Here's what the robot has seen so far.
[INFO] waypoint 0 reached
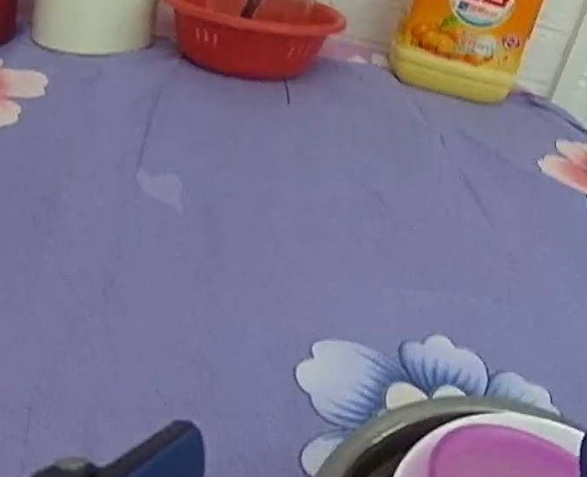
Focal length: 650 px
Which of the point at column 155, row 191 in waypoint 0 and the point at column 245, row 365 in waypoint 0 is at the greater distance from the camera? the point at column 155, row 191 in waypoint 0
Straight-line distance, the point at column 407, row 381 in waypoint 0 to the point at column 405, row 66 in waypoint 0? 470 mm
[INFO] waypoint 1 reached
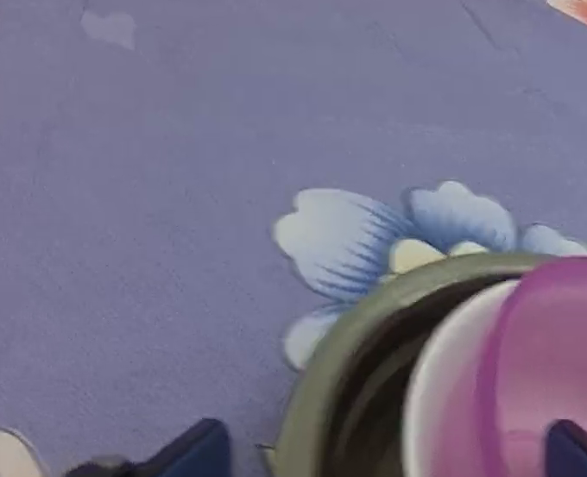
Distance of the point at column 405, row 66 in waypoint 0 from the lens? 683 mm
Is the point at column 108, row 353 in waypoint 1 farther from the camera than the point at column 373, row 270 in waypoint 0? no
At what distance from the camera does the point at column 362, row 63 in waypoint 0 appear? 714 mm
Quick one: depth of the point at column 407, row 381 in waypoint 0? 295 mm
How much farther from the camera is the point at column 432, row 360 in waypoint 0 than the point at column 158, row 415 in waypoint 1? 145 mm
